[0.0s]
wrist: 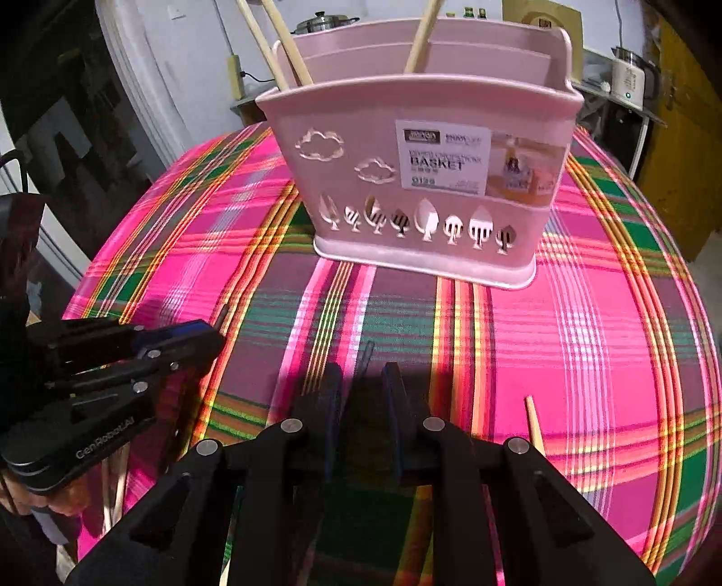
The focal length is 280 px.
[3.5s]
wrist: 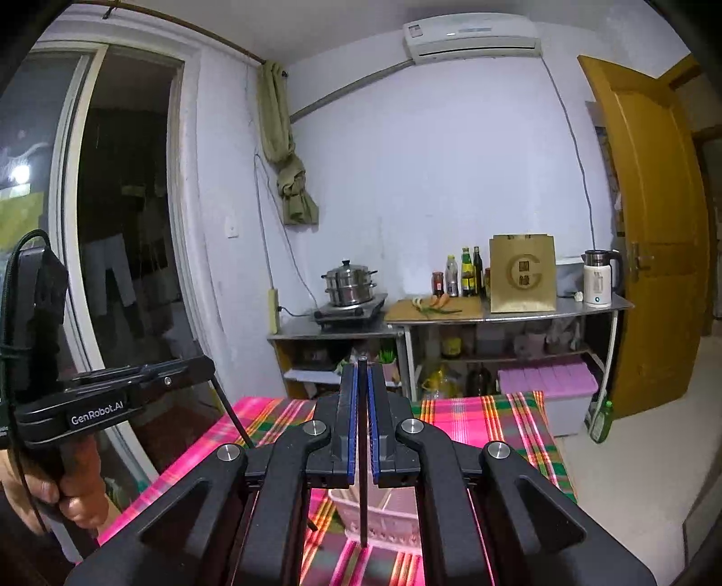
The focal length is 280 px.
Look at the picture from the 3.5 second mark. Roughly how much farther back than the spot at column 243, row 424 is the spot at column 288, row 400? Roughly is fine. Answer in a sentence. The distance from the camera to the spot at column 288, row 400 exceeds that to the spot at column 243, row 424 by 10 cm.
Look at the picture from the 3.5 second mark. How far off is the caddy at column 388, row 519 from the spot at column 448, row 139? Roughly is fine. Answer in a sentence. The segment joining the spot at column 448, row 139 and the caddy at column 388, row 519 has a length of 164 cm.
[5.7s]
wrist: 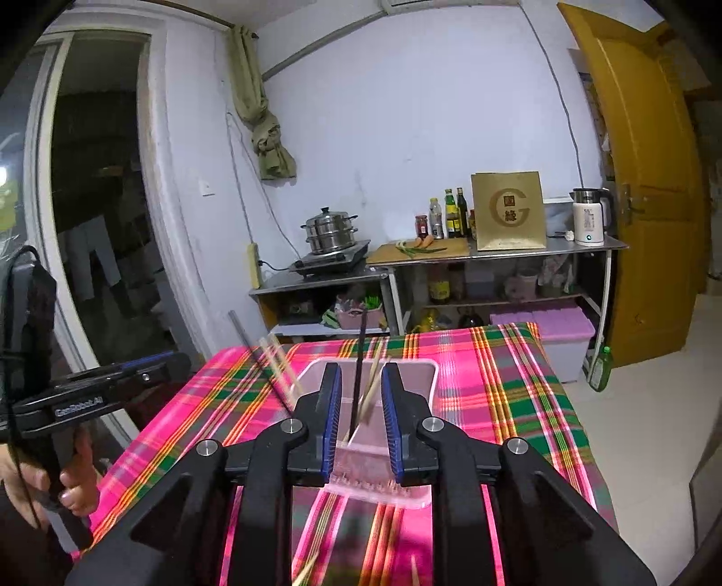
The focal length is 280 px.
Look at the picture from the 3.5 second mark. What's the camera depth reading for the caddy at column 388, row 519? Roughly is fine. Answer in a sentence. From the look of it, the caddy at column 388, row 519 is 25 cm from the camera.
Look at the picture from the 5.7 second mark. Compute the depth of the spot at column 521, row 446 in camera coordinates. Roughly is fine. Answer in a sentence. The range from the camera to the spot at column 521, row 446 is 6 cm.
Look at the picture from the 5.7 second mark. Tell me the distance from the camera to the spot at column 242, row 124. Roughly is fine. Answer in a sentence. The distance between the lens and the spot at column 242, row 124 is 127 cm.
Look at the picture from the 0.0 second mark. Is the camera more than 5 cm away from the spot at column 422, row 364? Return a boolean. True
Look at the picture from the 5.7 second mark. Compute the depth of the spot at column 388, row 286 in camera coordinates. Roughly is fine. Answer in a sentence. From where the picture was taken, the spot at column 388, row 286 is about 118 cm away.
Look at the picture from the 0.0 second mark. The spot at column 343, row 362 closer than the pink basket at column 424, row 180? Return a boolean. False
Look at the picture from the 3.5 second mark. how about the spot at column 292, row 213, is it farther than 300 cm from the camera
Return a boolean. False
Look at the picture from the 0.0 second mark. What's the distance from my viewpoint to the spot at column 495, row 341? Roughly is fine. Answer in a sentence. From the look of it, the spot at column 495, row 341 is 12 cm from the camera.
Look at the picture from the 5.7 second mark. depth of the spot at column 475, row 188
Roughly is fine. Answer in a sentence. The camera is separated from the spot at column 475, row 188 by 94 cm.
